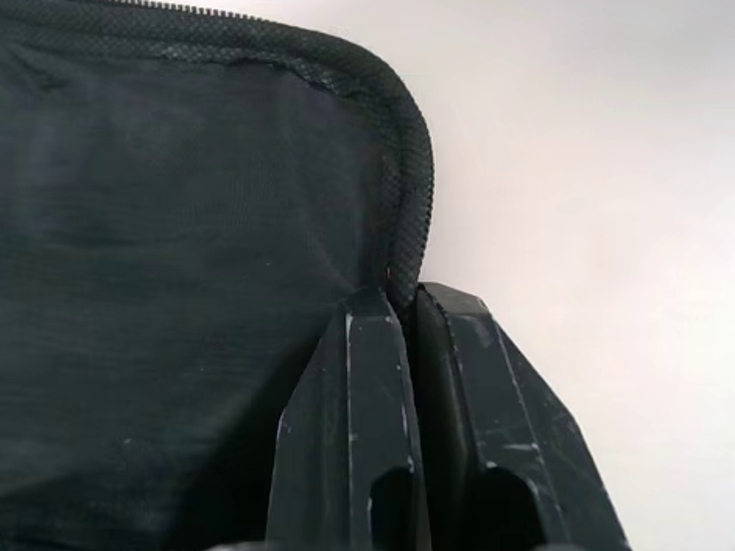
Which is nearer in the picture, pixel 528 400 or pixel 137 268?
pixel 528 400

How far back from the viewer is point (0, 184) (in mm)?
112

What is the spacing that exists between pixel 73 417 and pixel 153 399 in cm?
1.2

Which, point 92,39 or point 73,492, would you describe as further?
point 92,39

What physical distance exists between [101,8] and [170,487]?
98mm

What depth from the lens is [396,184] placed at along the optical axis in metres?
0.107

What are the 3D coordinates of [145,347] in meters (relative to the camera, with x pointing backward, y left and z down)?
(-0.097, 0.035, 0.012)

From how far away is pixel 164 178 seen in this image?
0.111 metres

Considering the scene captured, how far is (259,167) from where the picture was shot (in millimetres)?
110

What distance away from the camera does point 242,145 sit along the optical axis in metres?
0.113

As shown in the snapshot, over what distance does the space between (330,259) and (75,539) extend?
5.5 cm

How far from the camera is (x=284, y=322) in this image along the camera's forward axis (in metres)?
0.098

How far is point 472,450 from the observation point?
0.062 m

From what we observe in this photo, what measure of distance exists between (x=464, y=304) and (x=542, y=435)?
0.93 inches

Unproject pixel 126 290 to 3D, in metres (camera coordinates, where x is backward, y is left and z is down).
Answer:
(-0.102, 0.040, 0.002)

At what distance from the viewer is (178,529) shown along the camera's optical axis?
0.280 feet

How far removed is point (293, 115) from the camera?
114mm

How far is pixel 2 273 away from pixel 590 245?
0.106 m

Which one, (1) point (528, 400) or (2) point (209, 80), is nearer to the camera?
(1) point (528, 400)

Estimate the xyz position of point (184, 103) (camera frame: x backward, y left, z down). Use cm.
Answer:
(-11.7, 3.6, -3.4)

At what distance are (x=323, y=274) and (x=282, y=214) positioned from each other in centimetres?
1.4
